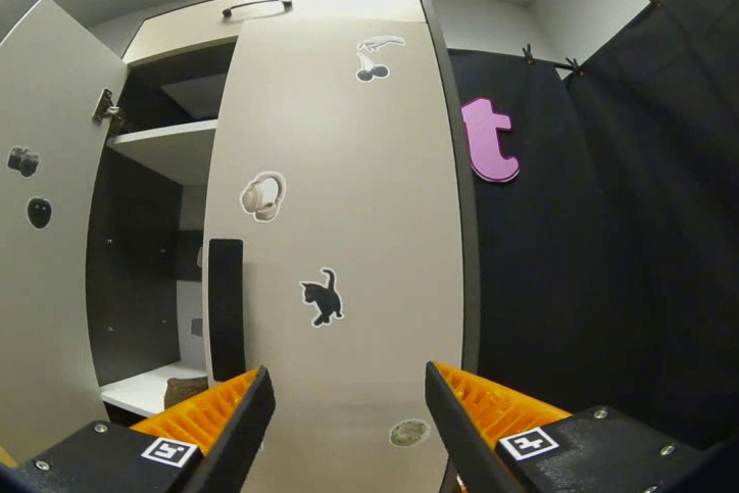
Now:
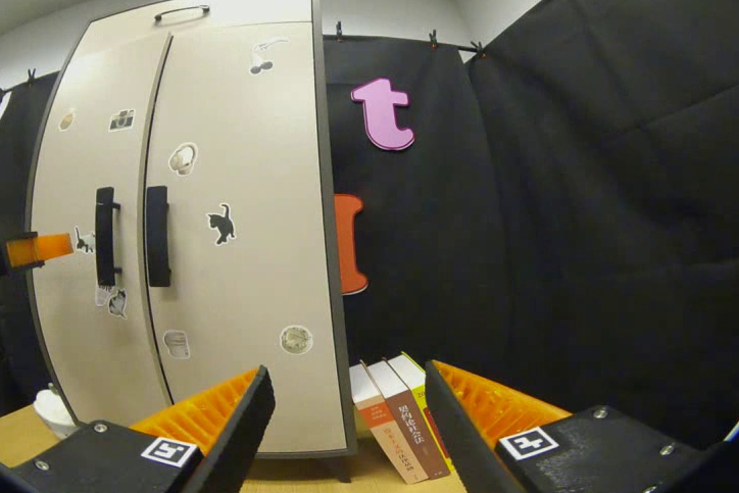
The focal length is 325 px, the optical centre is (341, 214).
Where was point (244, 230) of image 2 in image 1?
[355, 305]
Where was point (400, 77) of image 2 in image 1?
[499, 97]
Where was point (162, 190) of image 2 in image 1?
[234, 245]
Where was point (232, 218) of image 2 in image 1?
[337, 288]
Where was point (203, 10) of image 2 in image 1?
[284, 4]
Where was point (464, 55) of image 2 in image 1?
[562, 74]
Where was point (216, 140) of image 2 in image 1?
[315, 172]
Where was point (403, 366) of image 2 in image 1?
hidden
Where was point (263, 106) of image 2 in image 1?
[377, 123]
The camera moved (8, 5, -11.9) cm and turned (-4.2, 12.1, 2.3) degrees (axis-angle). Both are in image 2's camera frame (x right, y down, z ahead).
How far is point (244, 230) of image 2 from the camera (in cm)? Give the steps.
In image 1: (355, 305)
Lens distortion: too large to triangulate
Depth by eye: about 40.5 cm
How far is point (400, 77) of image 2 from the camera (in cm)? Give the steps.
In image 1: (499, 97)
Lens distortion: too large to triangulate
Depth by eye: about 101.7 cm
